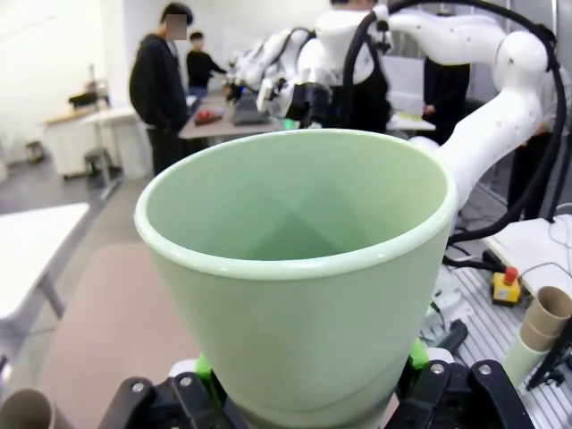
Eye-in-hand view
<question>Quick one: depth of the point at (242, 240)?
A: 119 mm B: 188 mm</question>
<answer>A</answer>
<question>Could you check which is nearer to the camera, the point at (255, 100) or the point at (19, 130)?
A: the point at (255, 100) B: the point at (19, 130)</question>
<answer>A</answer>
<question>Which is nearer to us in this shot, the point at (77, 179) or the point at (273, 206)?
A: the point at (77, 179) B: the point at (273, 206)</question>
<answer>B</answer>
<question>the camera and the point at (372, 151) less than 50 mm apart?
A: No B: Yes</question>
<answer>A</answer>
